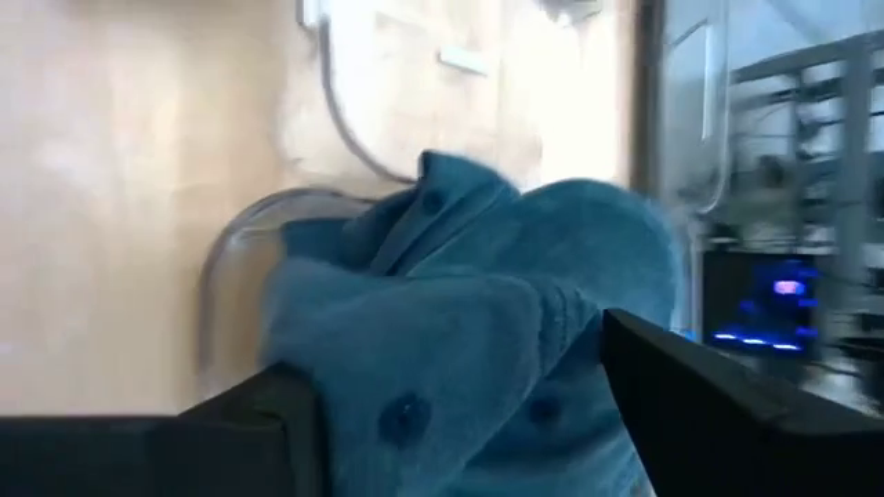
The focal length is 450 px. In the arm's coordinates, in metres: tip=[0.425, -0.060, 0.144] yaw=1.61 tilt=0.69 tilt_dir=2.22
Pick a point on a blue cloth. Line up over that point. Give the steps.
Blue cloth: pixel (437, 365)
Where the gripper would land: (488, 326)
Error right in the picture ~ -0.023 m
Error up in the picture ~ -0.004 m
Picture right, in the arm's axes = (cos(yaw), sin(yaw)) = (cos(1.61), sin(1.61)) = (-0.039, 0.999)
Picture up, in the arm's axes = (-sin(yaw), cos(yaw)) = (-0.999, -0.039)
Move = error right * picture right + error up * picture up = -0.023 * (-0.039, 0.999) + (-0.004) * (-0.999, -0.039) = (0.005, -0.023) m
Target = tip + move = (0.425, -0.060) + (0.005, -0.023) = (0.430, -0.083) m
Length of the move = sqrt(0.005**2 + (-0.023)**2) = 0.024 m
Lined up before moving (within 0.02 m)? 0.024 >= 0.02, so no
